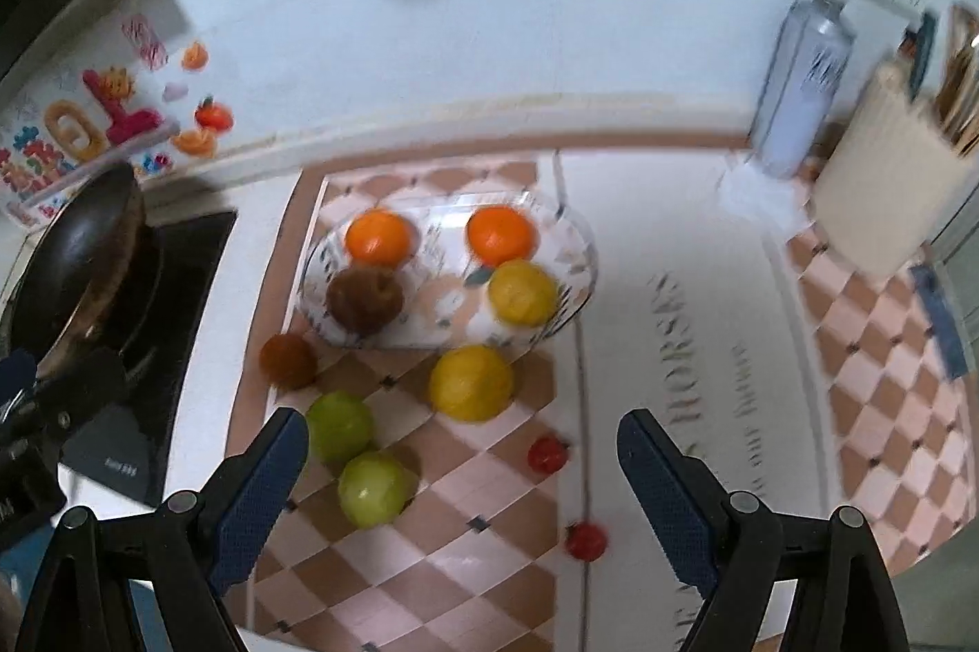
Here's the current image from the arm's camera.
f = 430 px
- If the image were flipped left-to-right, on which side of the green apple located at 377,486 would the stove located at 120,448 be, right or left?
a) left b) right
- b
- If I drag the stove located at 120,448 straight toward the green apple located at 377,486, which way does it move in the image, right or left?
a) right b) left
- a
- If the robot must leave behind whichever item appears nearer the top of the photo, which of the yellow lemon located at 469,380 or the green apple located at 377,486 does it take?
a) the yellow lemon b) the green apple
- b
